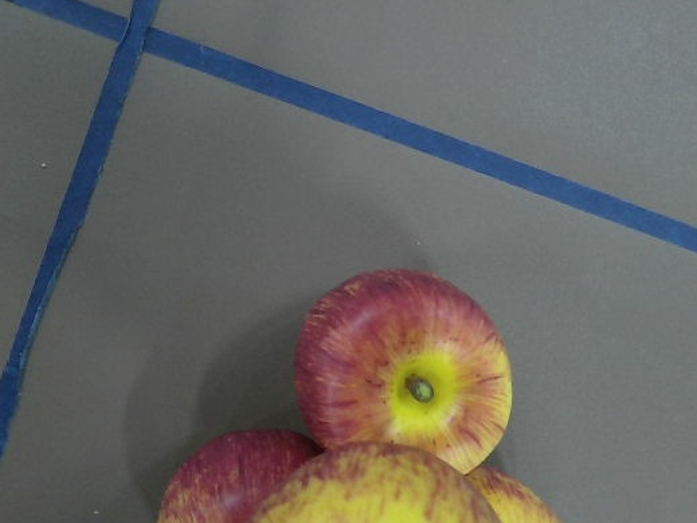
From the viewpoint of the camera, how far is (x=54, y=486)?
0.230 metres

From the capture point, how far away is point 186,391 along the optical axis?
0.236 metres

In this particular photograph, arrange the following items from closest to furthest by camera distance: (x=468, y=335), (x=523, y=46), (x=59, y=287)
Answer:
(x=468, y=335) → (x=59, y=287) → (x=523, y=46)

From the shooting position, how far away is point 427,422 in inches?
7.51

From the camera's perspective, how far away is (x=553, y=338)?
0.254 meters

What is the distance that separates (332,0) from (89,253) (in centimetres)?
13.3

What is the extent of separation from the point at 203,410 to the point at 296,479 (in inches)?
4.25

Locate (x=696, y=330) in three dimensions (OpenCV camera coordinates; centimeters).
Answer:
(14.4, 2.8, 26.4)

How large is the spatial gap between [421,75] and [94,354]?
164 mm

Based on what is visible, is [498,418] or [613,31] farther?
[613,31]

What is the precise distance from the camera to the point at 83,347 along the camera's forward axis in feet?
0.758

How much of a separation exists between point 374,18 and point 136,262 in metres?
0.131

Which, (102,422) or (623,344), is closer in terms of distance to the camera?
(102,422)

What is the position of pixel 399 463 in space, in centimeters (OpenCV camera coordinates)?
(1.1, 4.4, 13.7)

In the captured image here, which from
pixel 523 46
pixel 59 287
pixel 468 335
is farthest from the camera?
pixel 523 46

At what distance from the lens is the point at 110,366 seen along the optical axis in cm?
23.2

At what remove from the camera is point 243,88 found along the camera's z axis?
0.770 ft

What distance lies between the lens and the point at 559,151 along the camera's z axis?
0.253m

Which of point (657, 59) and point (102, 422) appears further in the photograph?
point (657, 59)

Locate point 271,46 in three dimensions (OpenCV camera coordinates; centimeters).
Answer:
(-2.9, -8.2, 23.6)

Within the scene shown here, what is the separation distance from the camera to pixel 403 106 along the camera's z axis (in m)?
0.244

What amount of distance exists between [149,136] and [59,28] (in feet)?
0.168

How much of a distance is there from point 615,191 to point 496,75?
6.8 cm
